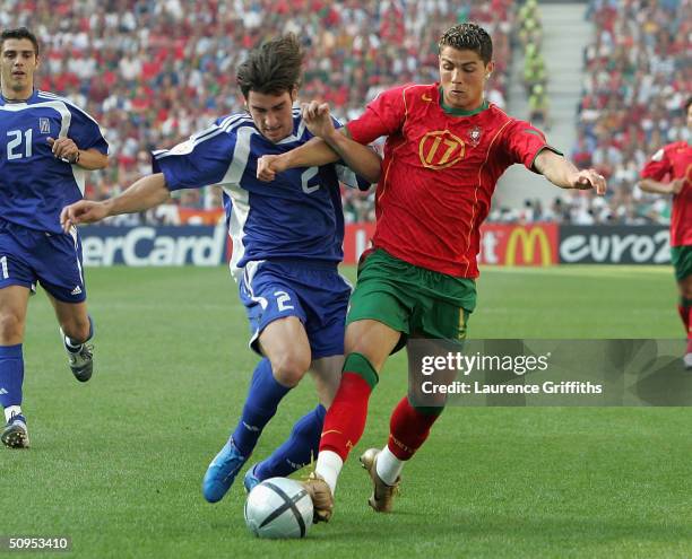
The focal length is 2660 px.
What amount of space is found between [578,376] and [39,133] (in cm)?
479

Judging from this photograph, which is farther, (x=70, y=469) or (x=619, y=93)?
(x=619, y=93)

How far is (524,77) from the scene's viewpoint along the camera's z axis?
74500 mm

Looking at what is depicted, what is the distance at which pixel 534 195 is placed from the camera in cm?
6912

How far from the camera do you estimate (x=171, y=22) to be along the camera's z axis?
78.4 metres

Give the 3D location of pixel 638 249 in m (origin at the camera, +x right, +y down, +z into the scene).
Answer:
(6.55, -0.68, 59.50)

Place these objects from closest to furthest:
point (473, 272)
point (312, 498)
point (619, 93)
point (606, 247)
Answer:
1. point (312, 498)
2. point (473, 272)
3. point (606, 247)
4. point (619, 93)

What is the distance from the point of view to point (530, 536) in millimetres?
10992

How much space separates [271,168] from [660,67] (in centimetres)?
6139

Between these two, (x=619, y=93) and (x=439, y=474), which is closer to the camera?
(x=439, y=474)

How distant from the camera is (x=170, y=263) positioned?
59500 mm

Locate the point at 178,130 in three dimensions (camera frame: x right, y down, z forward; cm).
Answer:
(-445, -396, 7044)

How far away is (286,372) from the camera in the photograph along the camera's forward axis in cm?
1151

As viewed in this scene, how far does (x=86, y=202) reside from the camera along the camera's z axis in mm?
11711

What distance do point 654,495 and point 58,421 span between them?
579cm

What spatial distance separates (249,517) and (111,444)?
5062mm

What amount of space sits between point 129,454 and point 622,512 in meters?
3.90

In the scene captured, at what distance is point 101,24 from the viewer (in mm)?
77437

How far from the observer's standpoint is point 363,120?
12437 millimetres

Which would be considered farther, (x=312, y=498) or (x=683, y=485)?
(x=683, y=485)

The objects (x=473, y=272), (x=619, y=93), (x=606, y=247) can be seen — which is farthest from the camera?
(x=619, y=93)

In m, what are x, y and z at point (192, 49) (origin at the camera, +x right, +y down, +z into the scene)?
(-4.40, -6.63, 76.31)

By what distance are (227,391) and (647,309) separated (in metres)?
16.3
